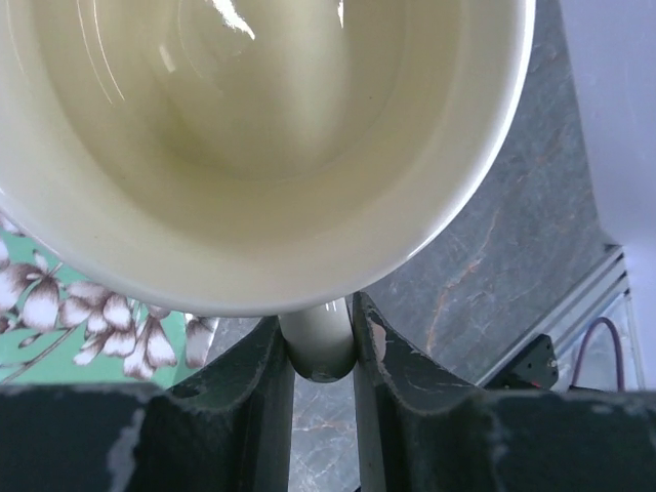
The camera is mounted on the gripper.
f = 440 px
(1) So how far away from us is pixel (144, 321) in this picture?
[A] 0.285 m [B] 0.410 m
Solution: [A]
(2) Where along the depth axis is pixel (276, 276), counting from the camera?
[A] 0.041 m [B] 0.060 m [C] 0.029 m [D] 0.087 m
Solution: [D]
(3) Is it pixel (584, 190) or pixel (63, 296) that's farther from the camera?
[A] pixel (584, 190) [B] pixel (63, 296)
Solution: [A]
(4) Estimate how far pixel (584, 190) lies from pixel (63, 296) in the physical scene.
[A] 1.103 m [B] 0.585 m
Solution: [B]
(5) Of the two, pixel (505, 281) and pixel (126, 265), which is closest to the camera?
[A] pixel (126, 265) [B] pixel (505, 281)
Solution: [A]
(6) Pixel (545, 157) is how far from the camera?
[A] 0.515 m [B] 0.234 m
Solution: [A]
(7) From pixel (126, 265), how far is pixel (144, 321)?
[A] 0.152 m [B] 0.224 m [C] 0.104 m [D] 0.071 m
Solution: [B]
